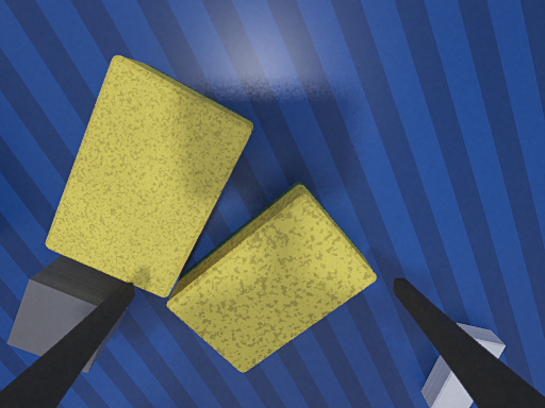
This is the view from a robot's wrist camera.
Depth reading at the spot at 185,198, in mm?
133 mm

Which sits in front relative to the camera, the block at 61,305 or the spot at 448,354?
the spot at 448,354

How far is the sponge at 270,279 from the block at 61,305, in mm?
93 mm

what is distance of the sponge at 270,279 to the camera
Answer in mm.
152 mm

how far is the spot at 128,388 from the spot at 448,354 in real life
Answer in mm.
198 mm

